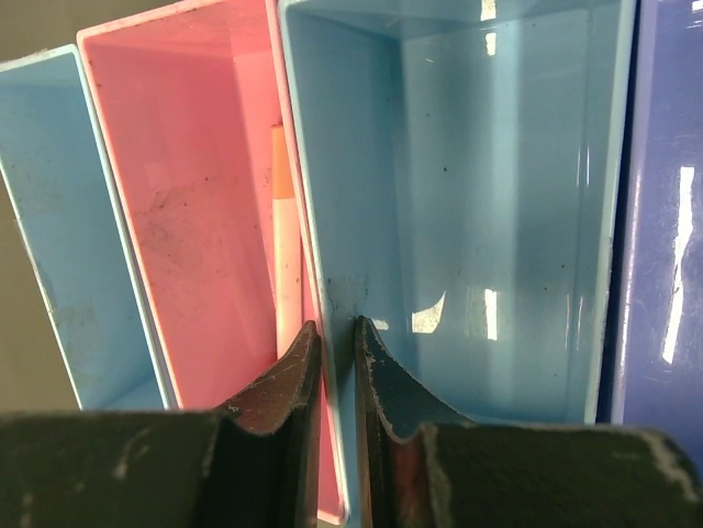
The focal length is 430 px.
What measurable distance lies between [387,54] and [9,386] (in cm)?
47.6

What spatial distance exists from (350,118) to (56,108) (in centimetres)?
14.1

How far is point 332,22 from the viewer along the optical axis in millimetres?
124

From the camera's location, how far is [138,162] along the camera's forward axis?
14.8cm

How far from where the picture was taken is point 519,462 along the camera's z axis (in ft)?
0.104

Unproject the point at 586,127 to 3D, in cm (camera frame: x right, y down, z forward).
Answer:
(7.9, -4.7, 14.3)

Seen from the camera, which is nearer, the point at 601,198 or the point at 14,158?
the point at 601,198

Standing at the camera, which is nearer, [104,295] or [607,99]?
[607,99]

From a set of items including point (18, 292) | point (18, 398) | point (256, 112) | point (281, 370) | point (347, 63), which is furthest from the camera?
point (18, 398)

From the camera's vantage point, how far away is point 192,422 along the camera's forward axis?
0.034 metres

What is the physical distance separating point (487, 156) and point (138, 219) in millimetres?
127

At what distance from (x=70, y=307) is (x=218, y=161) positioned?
10.7 cm

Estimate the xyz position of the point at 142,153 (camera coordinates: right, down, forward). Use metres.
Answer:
(-0.073, -0.040, 0.148)

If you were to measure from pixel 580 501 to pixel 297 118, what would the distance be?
10.3 cm

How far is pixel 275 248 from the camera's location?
0.651ft

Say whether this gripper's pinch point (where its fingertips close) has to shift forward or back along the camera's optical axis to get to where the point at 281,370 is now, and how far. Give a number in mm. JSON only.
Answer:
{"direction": "back", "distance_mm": 53}

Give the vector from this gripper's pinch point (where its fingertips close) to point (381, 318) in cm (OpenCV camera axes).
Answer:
(1.5, -0.1, 1.7)

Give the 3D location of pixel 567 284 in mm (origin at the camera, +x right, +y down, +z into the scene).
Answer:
(81, 6, 160)

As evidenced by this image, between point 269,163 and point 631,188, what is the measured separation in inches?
5.50

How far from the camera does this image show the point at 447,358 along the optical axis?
18.6cm

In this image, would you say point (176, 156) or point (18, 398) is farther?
point (18, 398)

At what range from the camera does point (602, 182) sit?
14.5 cm

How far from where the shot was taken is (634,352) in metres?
0.153

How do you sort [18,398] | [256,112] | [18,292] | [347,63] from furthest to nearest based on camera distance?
1. [18,398]
2. [18,292]
3. [256,112]
4. [347,63]

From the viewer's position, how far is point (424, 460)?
3.2 centimetres

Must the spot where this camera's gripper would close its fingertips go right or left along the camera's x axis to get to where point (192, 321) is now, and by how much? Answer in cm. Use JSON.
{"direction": "left", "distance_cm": 6.1}

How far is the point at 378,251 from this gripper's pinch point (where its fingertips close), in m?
0.032
